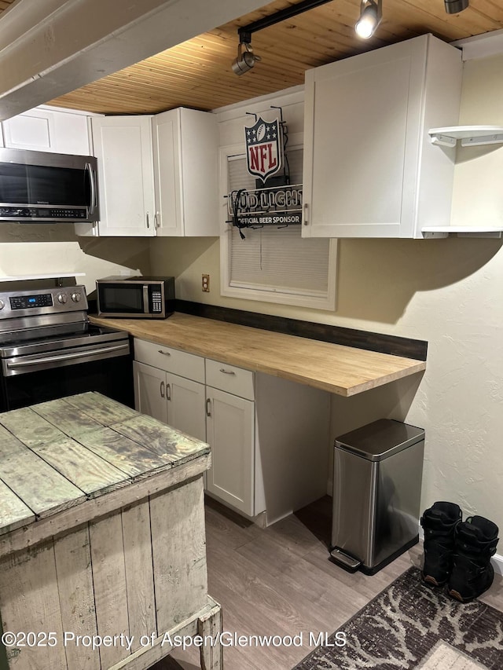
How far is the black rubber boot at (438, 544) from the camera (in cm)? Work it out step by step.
Opposite edges: (448, 501), (429, 584)
Real size: about 37.1 cm
Size in pixels = sqrt((448 - 429)^2 + (584 - 501)^2) = 85 px
Focal length: about 500 px
Depth = focal length * real size / size in pixels = 500 * 37.1 / 85 = 218.2 cm
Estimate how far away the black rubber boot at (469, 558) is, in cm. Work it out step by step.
Opposite edges: (478, 515), (466, 602)
Real size: about 36.8 cm
Size in pixels = sqrt((478 - 466)^2 + (602 - 515)^2) = 88 px
Depth = focal length * real size / size in pixels = 500 * 36.8 / 88 = 209.1 cm
